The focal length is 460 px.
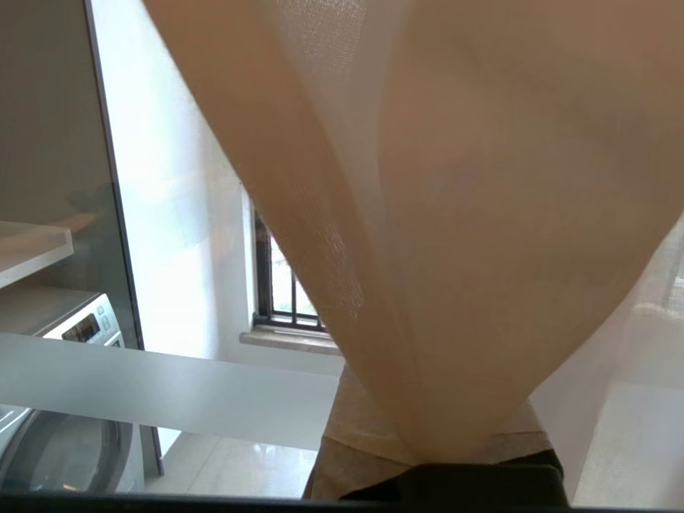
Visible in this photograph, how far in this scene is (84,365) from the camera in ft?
1.251

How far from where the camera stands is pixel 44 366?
1.269 feet

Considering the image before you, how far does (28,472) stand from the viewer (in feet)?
3.756

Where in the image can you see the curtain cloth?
[477,214]

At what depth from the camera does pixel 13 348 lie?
0.395 m
